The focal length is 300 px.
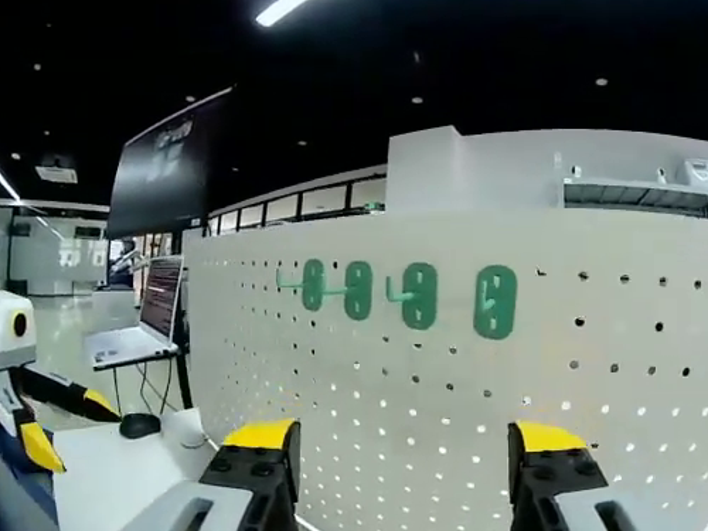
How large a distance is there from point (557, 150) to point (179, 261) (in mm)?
2840

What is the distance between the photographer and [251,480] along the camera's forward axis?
5.9cm

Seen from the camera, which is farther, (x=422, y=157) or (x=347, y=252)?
(x=422, y=157)

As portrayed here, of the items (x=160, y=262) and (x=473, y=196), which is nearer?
(x=160, y=262)

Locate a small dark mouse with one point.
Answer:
(140, 425)

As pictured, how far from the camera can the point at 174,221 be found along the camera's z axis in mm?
636

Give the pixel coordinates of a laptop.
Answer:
[142,340]

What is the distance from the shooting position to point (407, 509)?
19.1cm

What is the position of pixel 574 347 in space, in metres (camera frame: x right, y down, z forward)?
(0.122, 0.045, 0.130)

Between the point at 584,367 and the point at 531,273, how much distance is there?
65mm

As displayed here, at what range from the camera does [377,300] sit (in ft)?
0.71

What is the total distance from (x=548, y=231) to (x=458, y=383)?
0.11m

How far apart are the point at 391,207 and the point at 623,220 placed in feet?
9.51

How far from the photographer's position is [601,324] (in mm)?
121

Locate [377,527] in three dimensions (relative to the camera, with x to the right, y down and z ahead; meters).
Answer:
(0.011, 0.254, 0.209)

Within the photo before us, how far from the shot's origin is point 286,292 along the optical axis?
0.29 m

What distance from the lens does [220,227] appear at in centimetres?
630.9

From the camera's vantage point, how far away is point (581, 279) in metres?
0.13

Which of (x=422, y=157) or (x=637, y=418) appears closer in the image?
(x=637, y=418)

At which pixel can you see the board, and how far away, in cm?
[609,404], 11.1 cm
